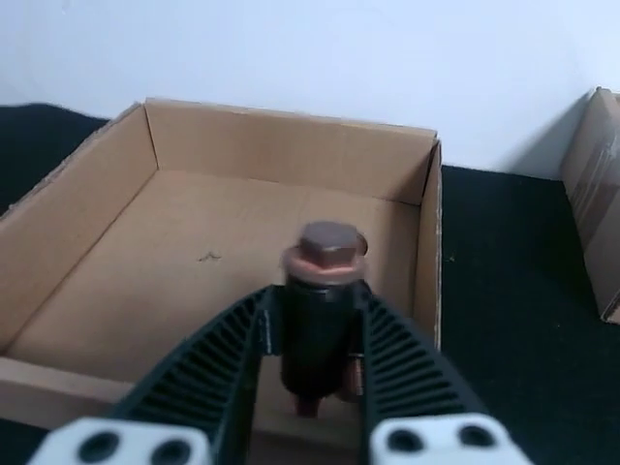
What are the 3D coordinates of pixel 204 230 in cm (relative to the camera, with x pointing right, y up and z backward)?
(-5.1, -0.2, -22.1)

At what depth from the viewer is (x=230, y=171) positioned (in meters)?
0.254

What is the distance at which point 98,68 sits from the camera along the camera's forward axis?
0.286 metres

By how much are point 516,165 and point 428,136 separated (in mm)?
84

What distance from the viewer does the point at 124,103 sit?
299 mm

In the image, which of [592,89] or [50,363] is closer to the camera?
[50,363]

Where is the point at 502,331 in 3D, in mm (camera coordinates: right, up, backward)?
(79, -42, -177)

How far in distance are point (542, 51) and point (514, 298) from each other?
12.8cm

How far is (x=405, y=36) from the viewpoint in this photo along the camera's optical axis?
0.233 m

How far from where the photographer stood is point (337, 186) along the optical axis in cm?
24.4

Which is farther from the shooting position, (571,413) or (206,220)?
(206,220)

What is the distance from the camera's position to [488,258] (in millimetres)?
207

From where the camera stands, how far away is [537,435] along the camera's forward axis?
0.145 metres

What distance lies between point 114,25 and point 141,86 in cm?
3.8

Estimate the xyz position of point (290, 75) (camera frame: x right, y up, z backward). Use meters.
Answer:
(-0.009, 0.090, -0.261)

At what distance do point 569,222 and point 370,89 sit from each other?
0.127m

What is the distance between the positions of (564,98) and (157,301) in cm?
23.0

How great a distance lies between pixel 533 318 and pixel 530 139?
4.73 inches

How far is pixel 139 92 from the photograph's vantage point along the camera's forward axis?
0.291 meters

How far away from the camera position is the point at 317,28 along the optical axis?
240 millimetres

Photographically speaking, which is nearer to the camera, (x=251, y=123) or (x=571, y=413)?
(x=571, y=413)
